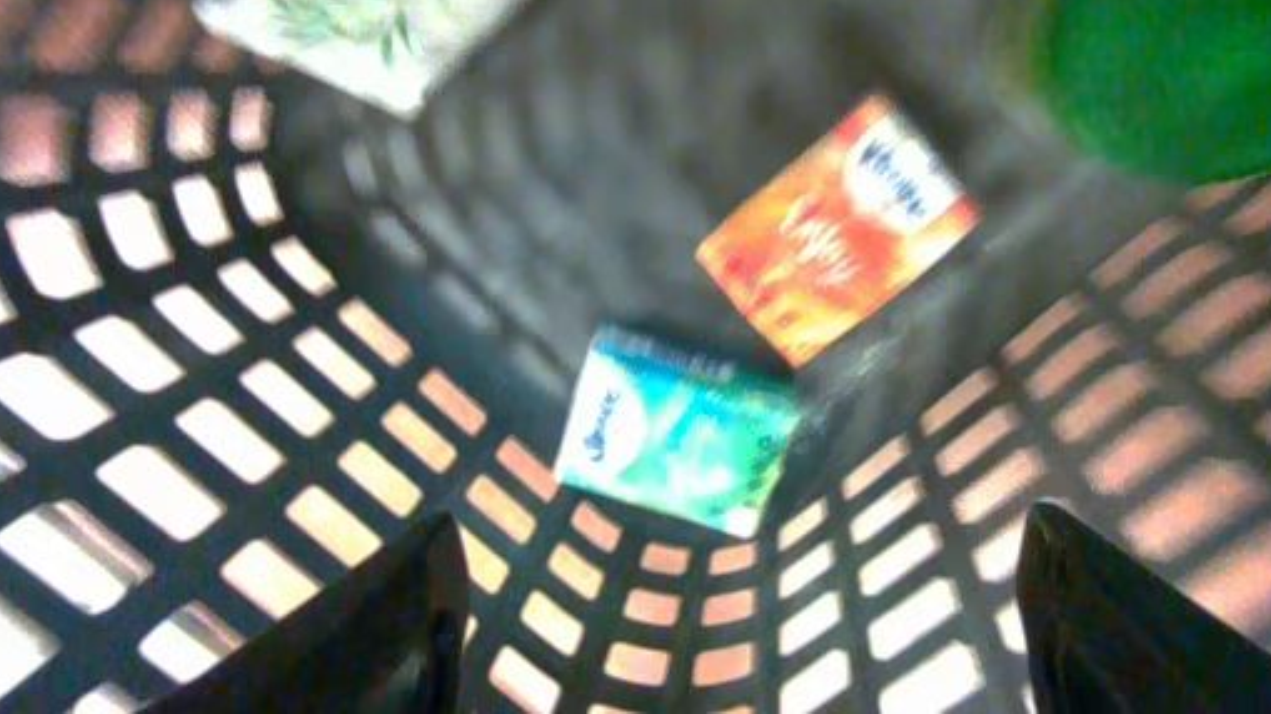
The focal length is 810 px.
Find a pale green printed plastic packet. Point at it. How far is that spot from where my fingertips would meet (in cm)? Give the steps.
Where the fingertips would meet: pixel (741, 553), depth ~ 9.5 cm
Pale green printed plastic packet: pixel (682, 423), depth ~ 26.9 cm
Forward = object depth - fingertip depth = 26.9 - 9.5 = 17.4 cm
Right of the fingertips ~ -2.1 cm
Down from the fingertips ~ 1.8 cm
Straight-line distance = sqrt(forward**2 + right**2 + down**2) = sqrt(17.4**2 + (-2.1)**2 + 1.8**2) = 17.6 cm
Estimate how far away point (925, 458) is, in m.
0.256
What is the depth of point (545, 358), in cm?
30.0
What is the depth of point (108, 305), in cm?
20.8
